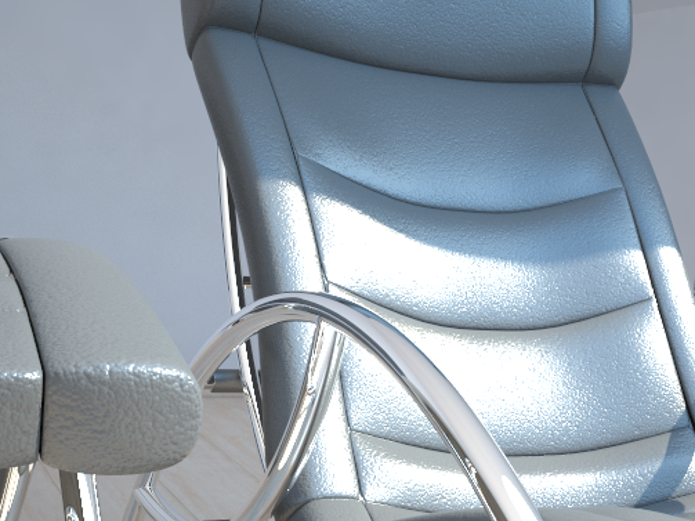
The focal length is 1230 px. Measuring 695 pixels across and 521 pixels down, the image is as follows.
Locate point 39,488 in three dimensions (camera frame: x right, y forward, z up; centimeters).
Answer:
(-72, 297, -54)

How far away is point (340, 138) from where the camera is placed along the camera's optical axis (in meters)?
1.73

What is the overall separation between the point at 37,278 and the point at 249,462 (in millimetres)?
2696

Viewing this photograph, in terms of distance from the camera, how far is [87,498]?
1176 mm

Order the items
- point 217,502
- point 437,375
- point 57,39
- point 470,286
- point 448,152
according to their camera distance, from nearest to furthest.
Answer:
point 437,375 < point 470,286 < point 448,152 < point 217,502 < point 57,39

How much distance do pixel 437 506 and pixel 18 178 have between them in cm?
289

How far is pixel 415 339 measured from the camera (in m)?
1.60

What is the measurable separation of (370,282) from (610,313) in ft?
1.23

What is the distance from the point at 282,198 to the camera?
63.1 inches

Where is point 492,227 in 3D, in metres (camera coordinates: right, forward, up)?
(0.21, 1.77, 0.05)

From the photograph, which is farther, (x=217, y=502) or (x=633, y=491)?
(x=217, y=502)

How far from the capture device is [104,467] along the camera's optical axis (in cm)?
56

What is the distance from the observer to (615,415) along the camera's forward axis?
1.65m

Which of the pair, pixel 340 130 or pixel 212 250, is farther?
pixel 212 250

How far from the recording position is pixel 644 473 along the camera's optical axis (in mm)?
1589

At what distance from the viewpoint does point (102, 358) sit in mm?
555

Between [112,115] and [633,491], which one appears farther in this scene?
[112,115]

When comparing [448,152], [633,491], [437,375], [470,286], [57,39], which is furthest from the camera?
[57,39]

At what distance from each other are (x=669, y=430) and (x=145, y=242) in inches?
111

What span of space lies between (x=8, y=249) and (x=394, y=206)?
2.91 feet

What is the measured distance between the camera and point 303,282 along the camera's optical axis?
1542 mm

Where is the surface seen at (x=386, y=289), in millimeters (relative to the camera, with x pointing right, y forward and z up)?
(51, 1621, -38)

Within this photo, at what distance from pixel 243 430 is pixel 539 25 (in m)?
2.14
